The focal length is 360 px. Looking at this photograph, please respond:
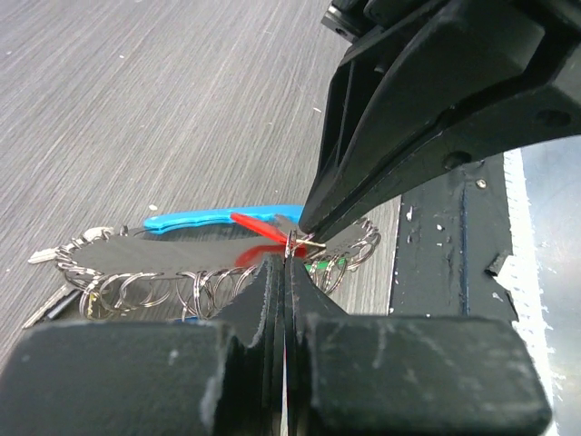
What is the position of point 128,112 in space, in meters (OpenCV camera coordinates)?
(-0.140, -0.093, 0.305)

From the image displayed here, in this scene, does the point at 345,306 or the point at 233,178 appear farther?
the point at 233,178

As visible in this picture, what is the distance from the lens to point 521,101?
0.088 meters

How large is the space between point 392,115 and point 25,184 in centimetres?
26.4

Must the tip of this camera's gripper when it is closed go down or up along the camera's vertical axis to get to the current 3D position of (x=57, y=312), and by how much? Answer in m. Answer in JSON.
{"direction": "down", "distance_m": 0.039}

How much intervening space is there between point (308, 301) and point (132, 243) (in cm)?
18.5

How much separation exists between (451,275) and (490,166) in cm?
14.4

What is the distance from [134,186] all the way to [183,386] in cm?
26.7

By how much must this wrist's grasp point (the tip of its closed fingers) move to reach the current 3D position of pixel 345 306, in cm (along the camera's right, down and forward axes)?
(4.2, 4.4, 10.8)

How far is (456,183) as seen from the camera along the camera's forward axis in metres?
0.343

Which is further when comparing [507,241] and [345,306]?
[507,241]

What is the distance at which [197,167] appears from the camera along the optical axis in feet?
0.954

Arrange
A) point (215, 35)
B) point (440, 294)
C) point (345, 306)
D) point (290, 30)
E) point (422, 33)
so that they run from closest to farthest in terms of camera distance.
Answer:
1. point (422, 33)
2. point (345, 306)
3. point (440, 294)
4. point (215, 35)
5. point (290, 30)

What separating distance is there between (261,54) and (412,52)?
12.85 inches

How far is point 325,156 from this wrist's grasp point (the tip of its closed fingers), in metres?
0.057

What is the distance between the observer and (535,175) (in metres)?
0.373

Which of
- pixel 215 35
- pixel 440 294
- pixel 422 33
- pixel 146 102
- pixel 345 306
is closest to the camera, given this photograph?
pixel 422 33

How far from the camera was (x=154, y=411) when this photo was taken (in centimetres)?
2.9

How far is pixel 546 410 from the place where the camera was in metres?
0.030

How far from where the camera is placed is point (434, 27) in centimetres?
8.1

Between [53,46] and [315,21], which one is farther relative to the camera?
[315,21]

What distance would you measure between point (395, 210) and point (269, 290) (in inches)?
9.16

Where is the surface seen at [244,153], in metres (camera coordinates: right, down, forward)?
(-0.040, -0.058, 0.309)

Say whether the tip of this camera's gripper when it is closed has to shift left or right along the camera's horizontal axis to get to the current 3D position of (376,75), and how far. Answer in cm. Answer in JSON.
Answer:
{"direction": "right", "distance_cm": 3.8}

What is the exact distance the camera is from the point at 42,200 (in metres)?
0.250

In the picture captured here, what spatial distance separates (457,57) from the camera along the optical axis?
0.084 m

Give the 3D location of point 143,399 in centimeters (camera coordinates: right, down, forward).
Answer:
(-1.2, 1.5, 3.0)
